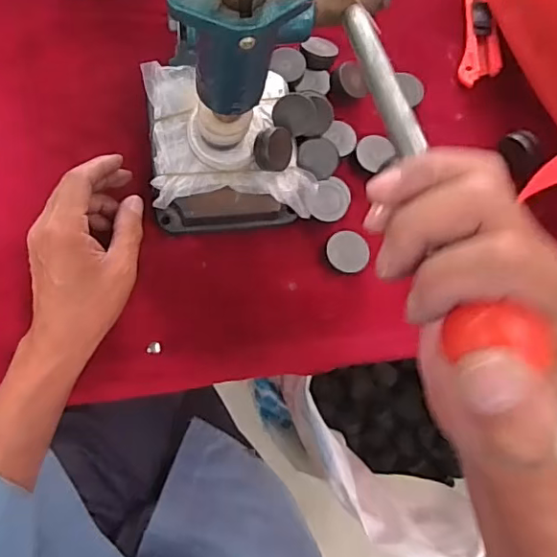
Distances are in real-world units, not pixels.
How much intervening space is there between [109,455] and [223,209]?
24.4 centimetres

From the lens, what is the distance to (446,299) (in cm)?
21.8

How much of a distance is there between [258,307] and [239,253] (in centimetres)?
4.4

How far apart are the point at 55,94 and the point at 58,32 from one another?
6.7cm

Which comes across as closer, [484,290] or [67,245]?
[484,290]

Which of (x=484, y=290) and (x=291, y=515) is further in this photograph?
(x=291, y=515)

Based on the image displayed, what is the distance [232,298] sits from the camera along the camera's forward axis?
0.433m

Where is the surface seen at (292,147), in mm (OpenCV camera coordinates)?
(9, -105, 421)

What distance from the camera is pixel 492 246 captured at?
0.208 m

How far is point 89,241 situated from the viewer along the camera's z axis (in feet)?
1.152

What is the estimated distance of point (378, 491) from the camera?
0.670m

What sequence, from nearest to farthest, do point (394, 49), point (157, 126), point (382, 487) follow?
point (157, 126), point (394, 49), point (382, 487)

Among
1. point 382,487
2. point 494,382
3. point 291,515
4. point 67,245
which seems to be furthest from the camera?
point 382,487

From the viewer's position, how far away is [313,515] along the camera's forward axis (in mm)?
1144

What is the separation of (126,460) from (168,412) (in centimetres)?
5.6

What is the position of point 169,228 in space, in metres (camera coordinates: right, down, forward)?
(-0.089, -0.041, 0.421)

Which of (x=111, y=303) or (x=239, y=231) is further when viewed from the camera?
(x=239, y=231)

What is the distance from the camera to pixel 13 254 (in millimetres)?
407

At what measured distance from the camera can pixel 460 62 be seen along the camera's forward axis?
48.9 centimetres

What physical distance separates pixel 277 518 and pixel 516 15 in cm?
49.4

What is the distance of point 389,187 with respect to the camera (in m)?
0.231

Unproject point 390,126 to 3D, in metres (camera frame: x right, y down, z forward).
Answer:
(0.051, -0.074, 0.261)

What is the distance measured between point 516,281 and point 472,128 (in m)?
0.306
